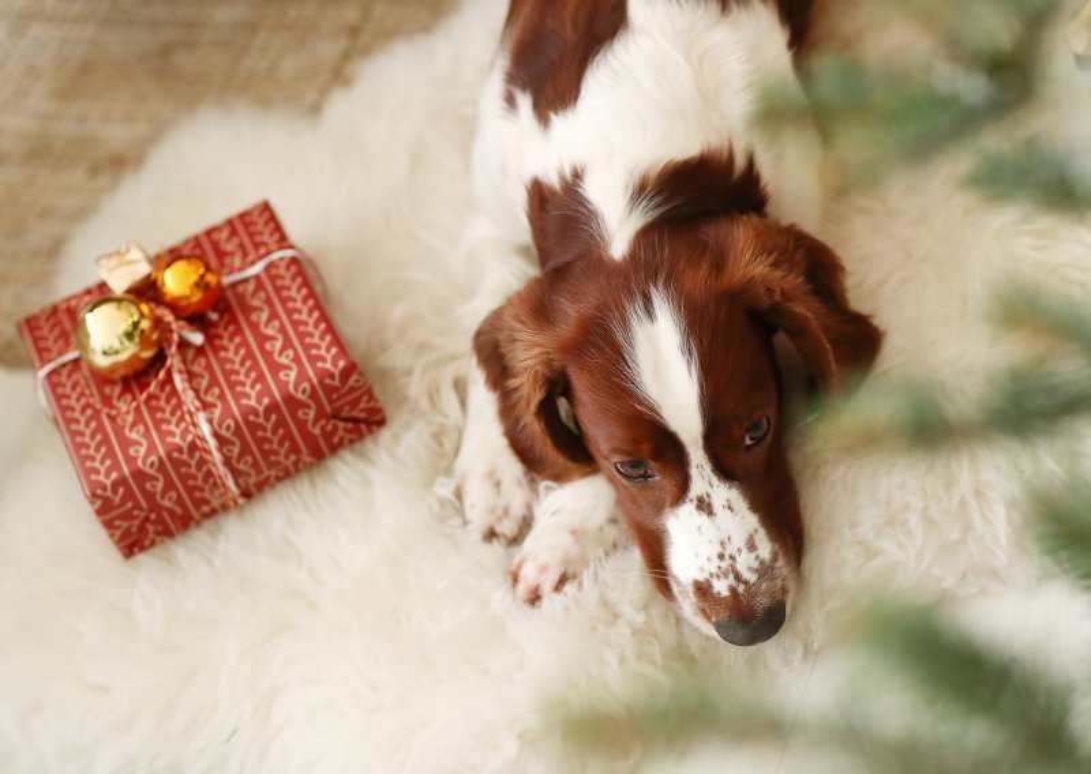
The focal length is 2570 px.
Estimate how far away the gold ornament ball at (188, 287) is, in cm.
124.1
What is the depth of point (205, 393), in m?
1.244
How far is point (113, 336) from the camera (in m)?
1.220
